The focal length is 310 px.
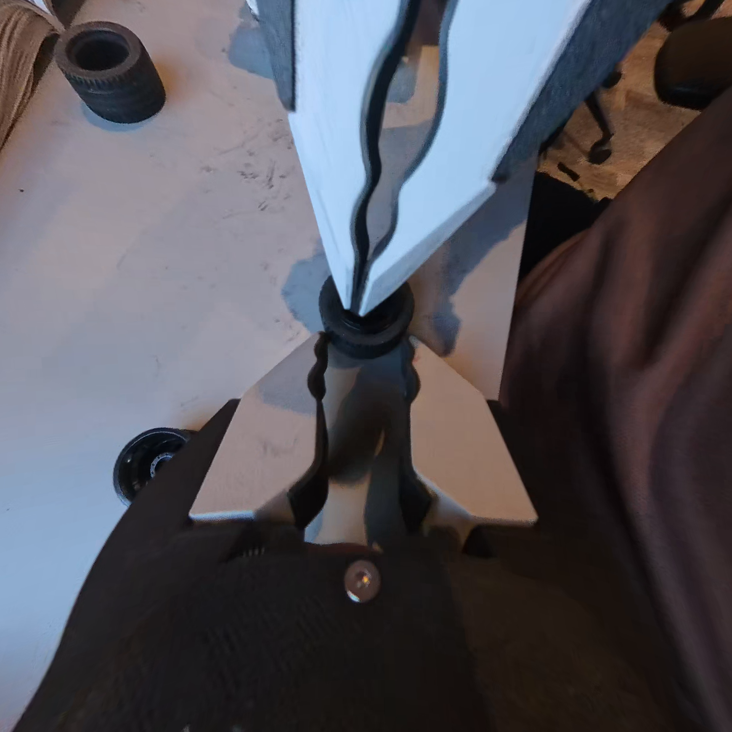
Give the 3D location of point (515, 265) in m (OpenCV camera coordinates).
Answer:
(0.086, -0.057, 0.176)

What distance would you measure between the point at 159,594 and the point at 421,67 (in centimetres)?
29.5

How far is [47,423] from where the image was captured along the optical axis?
134 millimetres

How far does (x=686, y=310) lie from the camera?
138 millimetres

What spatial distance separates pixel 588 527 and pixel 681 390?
0.380 ft

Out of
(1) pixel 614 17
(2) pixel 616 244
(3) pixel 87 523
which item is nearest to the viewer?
(1) pixel 614 17

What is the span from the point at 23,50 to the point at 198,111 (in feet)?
0.30

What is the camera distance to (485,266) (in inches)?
6.87

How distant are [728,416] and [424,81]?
24.8cm

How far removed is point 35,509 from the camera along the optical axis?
0.413ft

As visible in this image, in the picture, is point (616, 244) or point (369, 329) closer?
point (369, 329)

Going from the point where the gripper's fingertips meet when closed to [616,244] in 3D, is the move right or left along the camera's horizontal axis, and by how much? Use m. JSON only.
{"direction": "right", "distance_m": 0.138}

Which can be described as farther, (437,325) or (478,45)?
(437,325)

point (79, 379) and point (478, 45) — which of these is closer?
point (478, 45)

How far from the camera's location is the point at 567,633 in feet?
0.14

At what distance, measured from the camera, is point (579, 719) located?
0.04 meters

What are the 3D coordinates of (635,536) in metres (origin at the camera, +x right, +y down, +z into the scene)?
(0.119, 0.075, 0.135)

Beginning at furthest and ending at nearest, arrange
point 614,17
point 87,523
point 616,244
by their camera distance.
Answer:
1. point 616,244
2. point 87,523
3. point 614,17

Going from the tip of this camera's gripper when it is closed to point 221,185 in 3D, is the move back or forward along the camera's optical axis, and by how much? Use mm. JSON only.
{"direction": "forward", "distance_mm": 20}

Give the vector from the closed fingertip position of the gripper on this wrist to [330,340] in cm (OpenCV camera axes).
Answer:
(-1.7, 0.3, -0.5)

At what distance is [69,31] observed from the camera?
0.523 ft

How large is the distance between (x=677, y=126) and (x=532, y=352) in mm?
1747

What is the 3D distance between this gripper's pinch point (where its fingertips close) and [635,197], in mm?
175

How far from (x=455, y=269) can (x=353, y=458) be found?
11.6 cm

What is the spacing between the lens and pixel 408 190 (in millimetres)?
87

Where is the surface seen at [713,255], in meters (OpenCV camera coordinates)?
(0.152, -0.048, 0.135)

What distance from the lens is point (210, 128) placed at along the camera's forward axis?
18.1 cm
